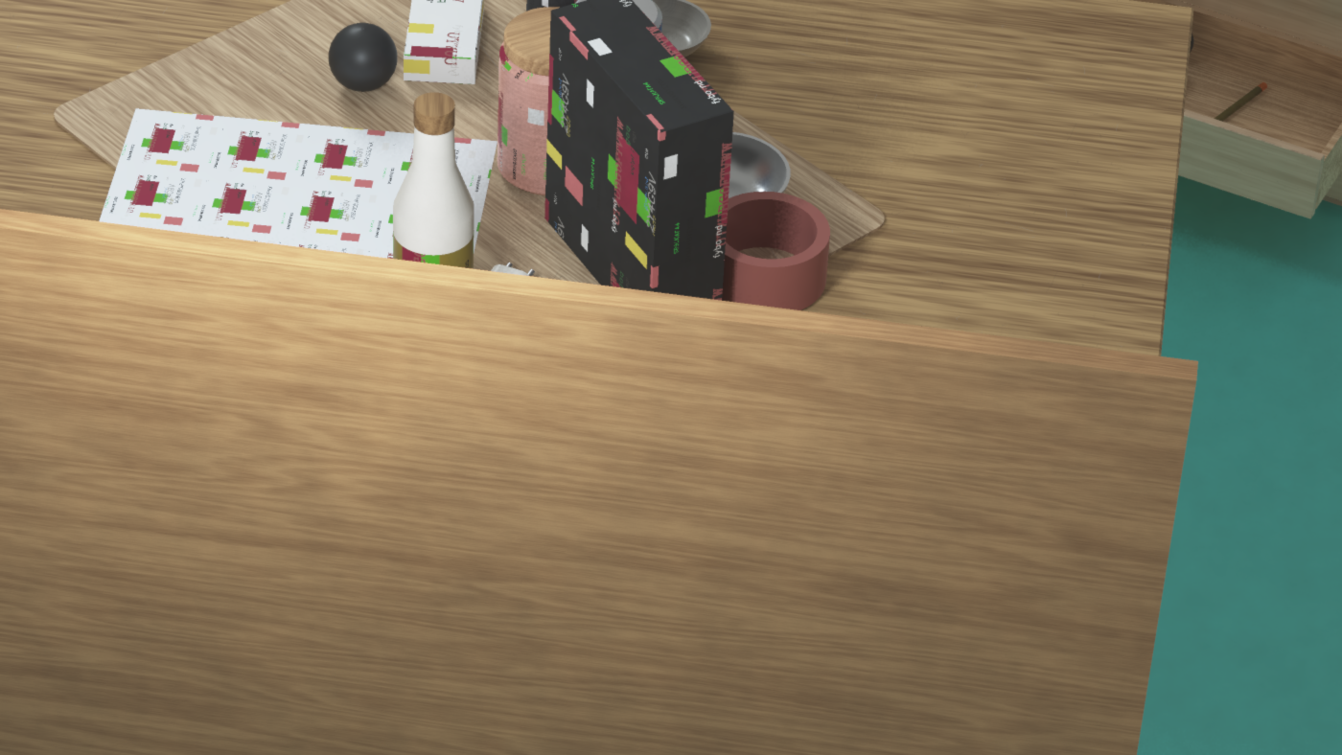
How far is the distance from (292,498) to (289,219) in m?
0.47

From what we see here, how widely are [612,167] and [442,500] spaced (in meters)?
0.41

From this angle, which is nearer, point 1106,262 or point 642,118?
point 642,118

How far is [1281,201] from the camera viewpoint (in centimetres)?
468.7

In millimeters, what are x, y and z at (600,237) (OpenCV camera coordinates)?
(-54, -109, 3239)

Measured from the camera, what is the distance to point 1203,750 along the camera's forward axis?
4191mm

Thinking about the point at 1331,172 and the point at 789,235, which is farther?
the point at 1331,172

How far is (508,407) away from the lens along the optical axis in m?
2.81

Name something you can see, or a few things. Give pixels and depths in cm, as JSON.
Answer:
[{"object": "ball", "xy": [362, 57], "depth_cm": 341.0}]

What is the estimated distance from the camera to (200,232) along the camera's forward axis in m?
3.30

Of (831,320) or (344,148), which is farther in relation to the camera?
(344,148)

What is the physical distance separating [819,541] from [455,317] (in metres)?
0.30

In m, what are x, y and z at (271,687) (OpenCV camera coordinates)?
(-0.287, 0.223, 3.009)

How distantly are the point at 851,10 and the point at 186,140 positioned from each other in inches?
23.22

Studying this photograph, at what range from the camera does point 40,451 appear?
2.90m

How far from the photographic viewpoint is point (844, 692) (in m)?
2.93

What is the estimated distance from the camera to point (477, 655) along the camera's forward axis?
2.96 meters

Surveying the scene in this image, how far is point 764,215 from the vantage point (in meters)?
3.29
